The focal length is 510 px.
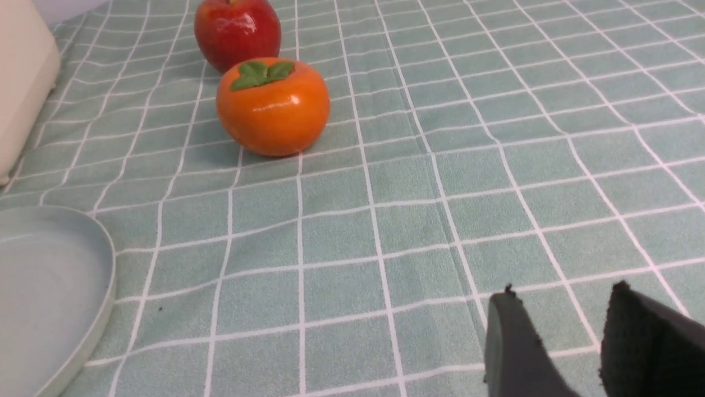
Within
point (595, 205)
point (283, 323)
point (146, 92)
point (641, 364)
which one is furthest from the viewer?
point (146, 92)

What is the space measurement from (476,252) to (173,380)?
17.5cm

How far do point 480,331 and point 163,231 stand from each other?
8.56 inches

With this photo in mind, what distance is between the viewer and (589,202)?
0.31 m

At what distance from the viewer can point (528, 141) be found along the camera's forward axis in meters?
0.36

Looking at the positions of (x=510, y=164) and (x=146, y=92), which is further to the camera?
(x=146, y=92)

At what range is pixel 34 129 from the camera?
48.6cm

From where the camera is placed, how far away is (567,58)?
443 millimetres

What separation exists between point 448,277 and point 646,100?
0.23 meters

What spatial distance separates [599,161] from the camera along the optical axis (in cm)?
33.5

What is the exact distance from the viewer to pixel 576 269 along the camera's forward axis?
0.893 feet

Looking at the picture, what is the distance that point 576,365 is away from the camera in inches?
9.12

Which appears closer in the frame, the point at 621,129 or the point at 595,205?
the point at 595,205

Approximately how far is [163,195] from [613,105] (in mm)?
340

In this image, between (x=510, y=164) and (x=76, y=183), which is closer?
(x=510, y=164)

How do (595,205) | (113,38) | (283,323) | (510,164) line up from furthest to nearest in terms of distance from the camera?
1. (113,38)
2. (510,164)
3. (595,205)
4. (283,323)

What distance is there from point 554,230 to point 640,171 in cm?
8.0

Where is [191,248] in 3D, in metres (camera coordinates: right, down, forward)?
(-0.104, 0.032, 0.331)

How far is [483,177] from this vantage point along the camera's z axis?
0.34 meters

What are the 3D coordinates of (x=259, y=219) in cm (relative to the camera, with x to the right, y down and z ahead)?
(-6.2, 1.4, 34.0)

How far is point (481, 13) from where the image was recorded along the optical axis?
53.6 centimetres

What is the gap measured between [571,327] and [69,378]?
25.4cm

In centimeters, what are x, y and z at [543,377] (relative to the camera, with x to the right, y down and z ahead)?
(3.1, 2.9, 8.1)
